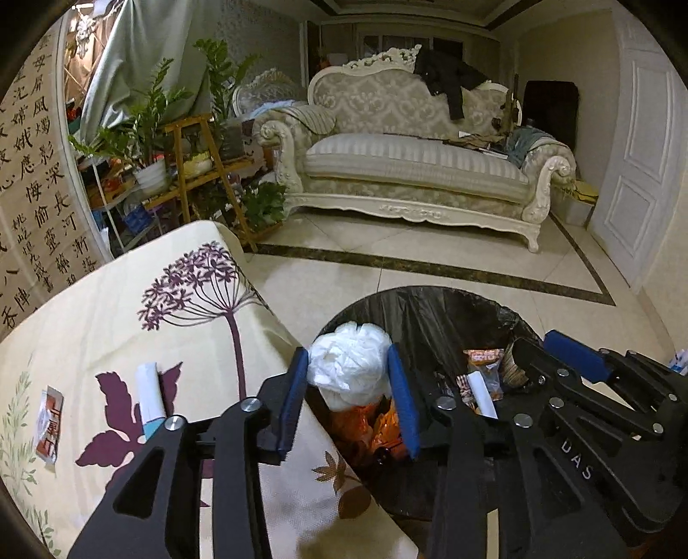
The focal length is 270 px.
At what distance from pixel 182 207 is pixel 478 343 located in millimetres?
1149

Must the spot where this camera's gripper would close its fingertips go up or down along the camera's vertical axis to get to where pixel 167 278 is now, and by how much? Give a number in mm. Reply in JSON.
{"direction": "up", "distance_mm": 46}

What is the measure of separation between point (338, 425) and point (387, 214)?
1.35 metres

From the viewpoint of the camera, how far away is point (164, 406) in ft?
0.42

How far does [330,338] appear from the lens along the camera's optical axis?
12.0 centimetres

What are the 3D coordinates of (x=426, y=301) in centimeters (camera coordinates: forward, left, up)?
(32.4, -10.1, -1.6)

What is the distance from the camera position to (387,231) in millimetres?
1479

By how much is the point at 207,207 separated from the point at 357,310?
115.0 cm

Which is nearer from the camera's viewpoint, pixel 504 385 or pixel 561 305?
pixel 504 385

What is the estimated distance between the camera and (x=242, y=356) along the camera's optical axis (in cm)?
16.1

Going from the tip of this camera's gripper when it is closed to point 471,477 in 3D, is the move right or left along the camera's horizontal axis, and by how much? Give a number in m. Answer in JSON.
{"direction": "right", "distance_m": 0.030}

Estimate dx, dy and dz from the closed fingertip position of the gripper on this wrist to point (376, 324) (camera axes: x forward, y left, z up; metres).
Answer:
(0.182, -0.036, -0.008)

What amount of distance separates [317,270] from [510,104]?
1740 mm

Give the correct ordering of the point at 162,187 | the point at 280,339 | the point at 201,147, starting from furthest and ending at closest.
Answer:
the point at 201,147, the point at 162,187, the point at 280,339

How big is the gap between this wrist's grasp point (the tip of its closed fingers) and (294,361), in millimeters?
34

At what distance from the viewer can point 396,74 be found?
141.3cm

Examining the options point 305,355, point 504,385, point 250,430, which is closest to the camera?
point 250,430

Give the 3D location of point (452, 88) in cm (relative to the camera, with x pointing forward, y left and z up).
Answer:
(131.6, -72.4, 138.5)

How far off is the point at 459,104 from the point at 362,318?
1841 millimetres

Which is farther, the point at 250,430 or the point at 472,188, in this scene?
the point at 472,188

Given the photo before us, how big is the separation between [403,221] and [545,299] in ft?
3.12

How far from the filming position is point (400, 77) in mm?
1413

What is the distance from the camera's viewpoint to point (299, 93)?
3060 millimetres

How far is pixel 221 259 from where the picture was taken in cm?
24.4

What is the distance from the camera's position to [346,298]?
1.10 m

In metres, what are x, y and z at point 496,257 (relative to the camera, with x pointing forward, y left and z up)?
(1.299, -0.835, 0.176)

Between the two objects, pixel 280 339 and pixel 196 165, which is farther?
pixel 196 165
